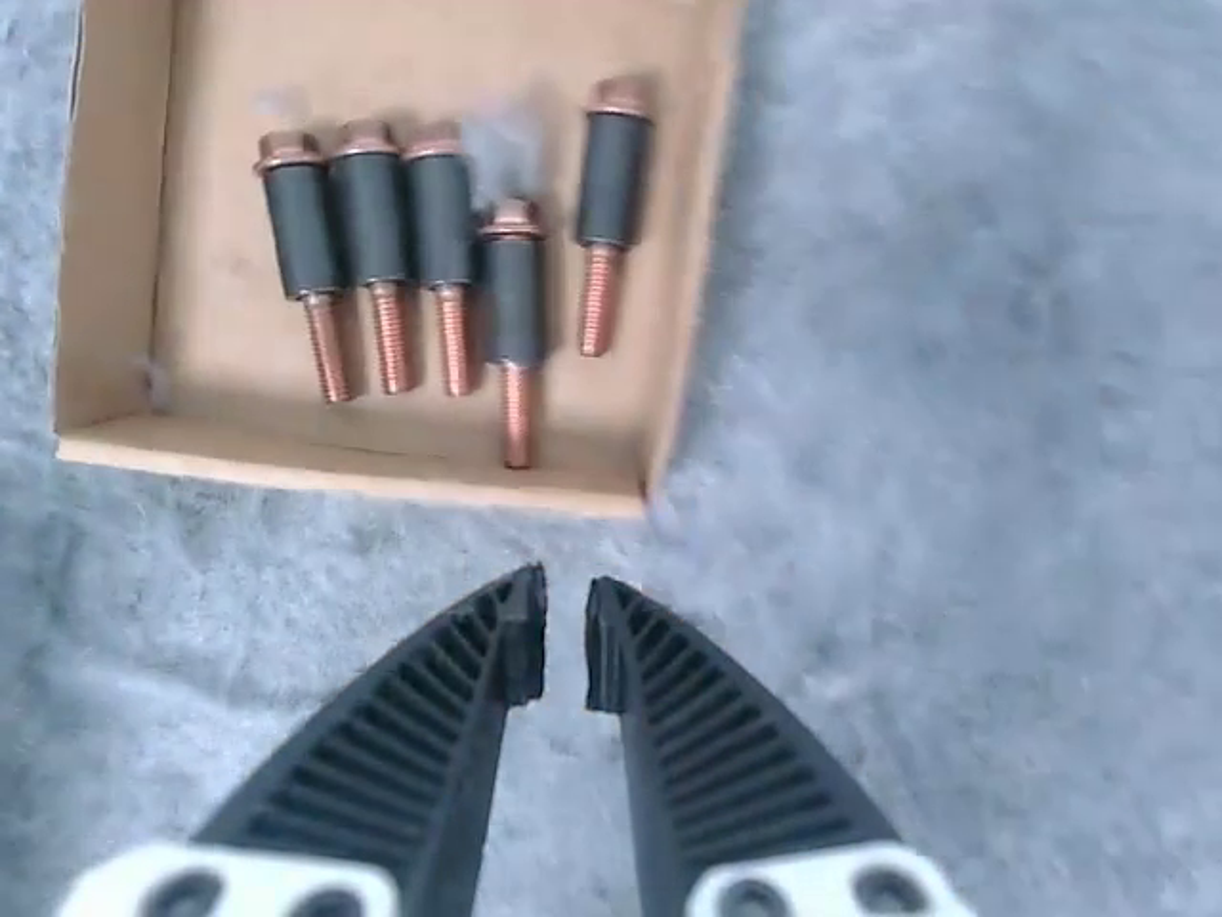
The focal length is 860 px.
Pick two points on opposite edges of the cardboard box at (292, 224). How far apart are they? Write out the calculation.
Real size ≈ 16.3 cm
Edges: (66, 205), (705, 260)
Size in pixels = √((705 − 66)² + (260 − 205)²) = 641 px
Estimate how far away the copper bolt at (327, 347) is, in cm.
25.2
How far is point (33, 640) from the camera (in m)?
0.264
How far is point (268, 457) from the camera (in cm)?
24.0
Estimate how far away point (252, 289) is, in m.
0.260
